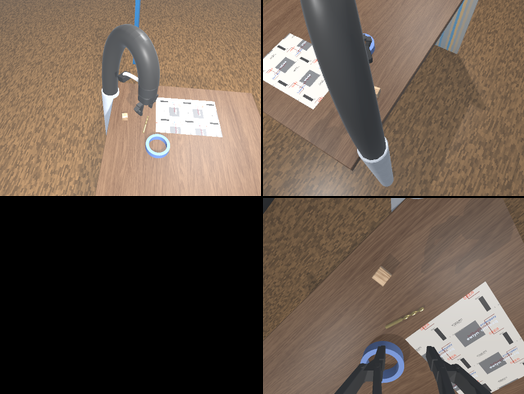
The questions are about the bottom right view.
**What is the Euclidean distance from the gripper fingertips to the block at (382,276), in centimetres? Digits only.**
12.3

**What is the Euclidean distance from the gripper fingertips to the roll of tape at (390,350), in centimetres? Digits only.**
11.1

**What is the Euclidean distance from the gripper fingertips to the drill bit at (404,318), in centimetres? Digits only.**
9.9

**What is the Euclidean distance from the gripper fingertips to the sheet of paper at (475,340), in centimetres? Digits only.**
21.8

